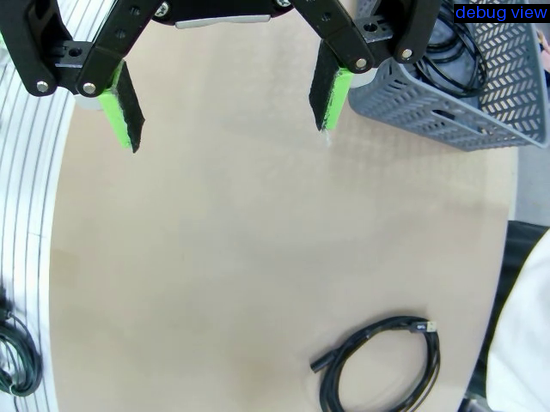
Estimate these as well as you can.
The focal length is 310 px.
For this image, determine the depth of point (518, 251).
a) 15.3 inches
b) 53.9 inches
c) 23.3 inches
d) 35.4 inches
a
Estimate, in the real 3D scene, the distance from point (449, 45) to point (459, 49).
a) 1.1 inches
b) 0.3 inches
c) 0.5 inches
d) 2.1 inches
a
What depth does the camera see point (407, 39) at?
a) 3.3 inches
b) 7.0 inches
a
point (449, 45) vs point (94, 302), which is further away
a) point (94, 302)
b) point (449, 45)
b
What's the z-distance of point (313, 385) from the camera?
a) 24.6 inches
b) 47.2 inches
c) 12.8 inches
c
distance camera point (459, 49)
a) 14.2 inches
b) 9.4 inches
a
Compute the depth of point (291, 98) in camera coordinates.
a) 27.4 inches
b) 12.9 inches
b
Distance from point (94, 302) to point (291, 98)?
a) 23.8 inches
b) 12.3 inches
b
